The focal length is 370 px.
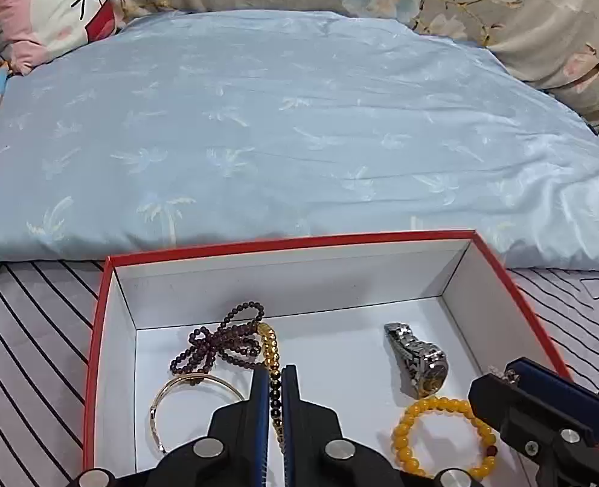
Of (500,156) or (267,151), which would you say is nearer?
(267,151)

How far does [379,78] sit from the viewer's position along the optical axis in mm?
565

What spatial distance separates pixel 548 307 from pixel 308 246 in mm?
236

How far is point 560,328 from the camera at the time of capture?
0.258m

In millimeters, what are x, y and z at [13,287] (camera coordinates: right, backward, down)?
(-216, -219, 28)

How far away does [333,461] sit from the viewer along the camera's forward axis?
70 millimetres

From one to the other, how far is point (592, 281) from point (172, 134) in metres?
0.461

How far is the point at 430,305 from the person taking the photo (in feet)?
0.861

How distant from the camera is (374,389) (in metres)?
0.207

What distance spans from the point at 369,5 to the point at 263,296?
927mm

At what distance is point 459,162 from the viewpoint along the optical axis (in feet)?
1.204

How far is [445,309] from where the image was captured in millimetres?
261

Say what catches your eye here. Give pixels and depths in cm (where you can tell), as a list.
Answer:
- light blue quilt (305, 129): 36.6 cm
- silver watch (419, 361): 20.2 cm
- gold bead chain (272, 349)
- yellow bead bracelet (441, 440)
- red box (520, 307): 19.2 cm
- pink pillow (45, 2): 46.2 cm

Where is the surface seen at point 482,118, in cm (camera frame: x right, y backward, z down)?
(28.7, -51.0, -20.0)

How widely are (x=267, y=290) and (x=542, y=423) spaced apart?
0.537 feet

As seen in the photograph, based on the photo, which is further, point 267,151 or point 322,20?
point 322,20

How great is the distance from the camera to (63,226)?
22.4 cm
